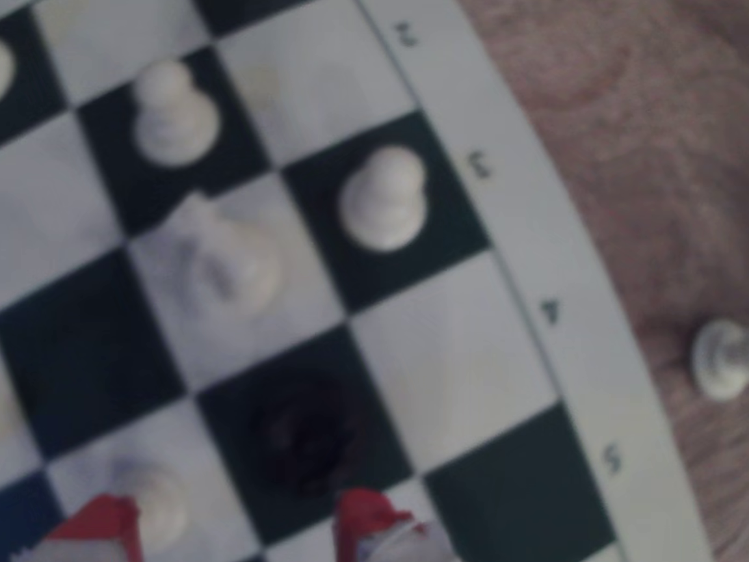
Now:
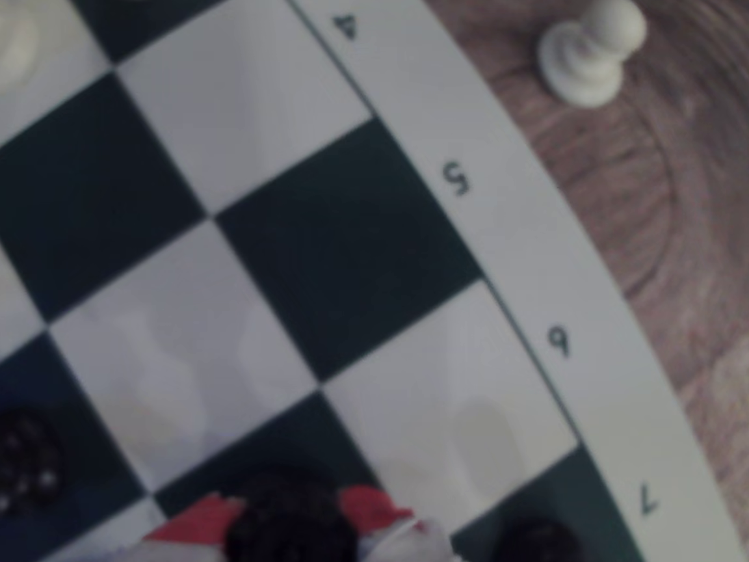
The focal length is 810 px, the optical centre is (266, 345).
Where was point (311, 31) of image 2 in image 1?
[521, 311]
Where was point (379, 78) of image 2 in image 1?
[569, 364]
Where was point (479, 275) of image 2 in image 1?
[613, 540]
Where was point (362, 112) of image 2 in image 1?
[550, 394]
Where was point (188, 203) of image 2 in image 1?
[401, 459]
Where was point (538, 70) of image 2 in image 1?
[689, 364]
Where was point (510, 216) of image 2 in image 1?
[645, 491]
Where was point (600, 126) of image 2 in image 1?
[724, 415]
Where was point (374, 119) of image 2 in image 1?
[559, 401]
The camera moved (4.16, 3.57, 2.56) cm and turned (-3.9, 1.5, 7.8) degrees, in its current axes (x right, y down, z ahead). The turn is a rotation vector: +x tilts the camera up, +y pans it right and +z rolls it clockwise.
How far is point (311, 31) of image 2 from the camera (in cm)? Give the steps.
Match in image 1: (521, 311)
Lens distortion: too large to triangulate
Depth by eye ≈ 14.9 cm
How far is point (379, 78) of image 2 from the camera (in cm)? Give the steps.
Match in image 1: (569, 364)
Lens distortion: too large to triangulate
Depth by eye ≈ 14.8 cm
